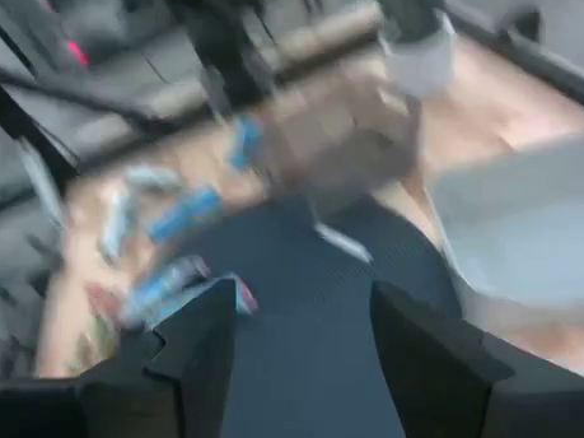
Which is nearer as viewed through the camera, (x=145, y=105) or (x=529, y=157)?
(x=529, y=157)

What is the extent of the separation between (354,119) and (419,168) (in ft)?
0.446

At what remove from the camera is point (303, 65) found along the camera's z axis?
0.752m

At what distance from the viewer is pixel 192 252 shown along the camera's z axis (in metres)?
0.534

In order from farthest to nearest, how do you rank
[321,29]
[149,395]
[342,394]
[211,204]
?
[321,29], [211,204], [342,394], [149,395]

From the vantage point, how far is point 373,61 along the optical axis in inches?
28.12

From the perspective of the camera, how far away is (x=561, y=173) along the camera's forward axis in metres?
0.402

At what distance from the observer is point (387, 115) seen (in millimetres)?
526

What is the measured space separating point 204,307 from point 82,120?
0.772 m

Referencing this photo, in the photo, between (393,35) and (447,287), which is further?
(393,35)

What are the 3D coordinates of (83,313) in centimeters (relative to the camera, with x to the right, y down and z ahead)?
(-27.4, 12.5, 51.9)

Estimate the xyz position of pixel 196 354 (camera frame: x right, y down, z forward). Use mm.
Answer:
(-16, 22, 66)

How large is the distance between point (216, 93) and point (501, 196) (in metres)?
0.493

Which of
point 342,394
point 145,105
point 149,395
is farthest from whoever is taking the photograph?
point 145,105

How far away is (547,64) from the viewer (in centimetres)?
55.6

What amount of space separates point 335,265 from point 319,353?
0.102 m

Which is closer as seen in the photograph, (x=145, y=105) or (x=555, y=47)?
(x=555, y=47)

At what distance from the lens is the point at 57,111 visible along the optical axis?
0.693m

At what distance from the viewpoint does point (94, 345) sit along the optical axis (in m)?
0.458

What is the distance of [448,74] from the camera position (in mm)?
599

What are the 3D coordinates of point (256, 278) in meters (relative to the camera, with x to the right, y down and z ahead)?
(-0.042, 0.069, 0.476)

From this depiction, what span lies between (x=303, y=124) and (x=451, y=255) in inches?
13.25

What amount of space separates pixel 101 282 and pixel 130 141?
1.002 feet
